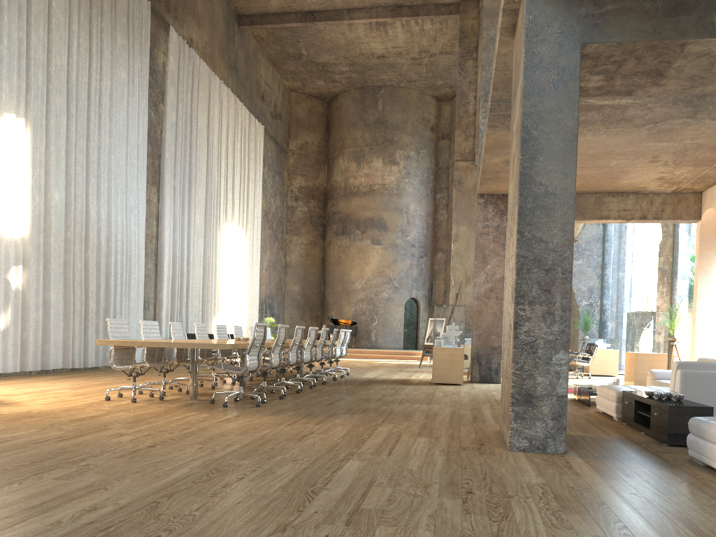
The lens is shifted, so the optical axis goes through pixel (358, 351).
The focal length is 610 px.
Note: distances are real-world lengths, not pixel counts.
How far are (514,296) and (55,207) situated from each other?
9817mm

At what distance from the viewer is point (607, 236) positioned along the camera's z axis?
1073 inches

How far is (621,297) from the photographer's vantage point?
1082 inches

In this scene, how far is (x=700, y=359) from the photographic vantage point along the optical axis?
924cm

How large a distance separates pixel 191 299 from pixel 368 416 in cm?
1189

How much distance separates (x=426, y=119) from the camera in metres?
26.9

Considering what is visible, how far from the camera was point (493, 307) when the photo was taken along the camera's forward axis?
12.5 m

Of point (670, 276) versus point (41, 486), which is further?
point (670, 276)

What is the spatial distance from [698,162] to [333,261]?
61.6 ft

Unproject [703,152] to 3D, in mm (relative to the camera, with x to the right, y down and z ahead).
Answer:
(5264, -3038, 9355)

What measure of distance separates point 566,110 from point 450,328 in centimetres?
2034

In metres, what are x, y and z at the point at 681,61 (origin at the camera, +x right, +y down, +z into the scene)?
(2.69, -2.41, 5.11)

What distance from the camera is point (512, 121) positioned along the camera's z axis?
5875 millimetres

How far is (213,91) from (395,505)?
1802 centimetres

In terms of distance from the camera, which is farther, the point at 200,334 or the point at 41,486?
the point at 200,334

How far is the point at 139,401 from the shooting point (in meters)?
7.63

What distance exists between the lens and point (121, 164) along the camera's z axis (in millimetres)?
13711

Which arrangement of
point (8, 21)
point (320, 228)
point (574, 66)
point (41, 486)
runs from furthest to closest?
point (320, 228), point (8, 21), point (574, 66), point (41, 486)

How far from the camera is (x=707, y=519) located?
10.5 ft

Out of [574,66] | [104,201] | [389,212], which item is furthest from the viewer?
[389,212]

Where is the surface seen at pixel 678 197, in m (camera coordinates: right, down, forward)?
(6.21, -2.99, 11.91)

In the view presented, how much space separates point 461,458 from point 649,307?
97.5 feet

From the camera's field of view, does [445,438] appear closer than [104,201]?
Yes
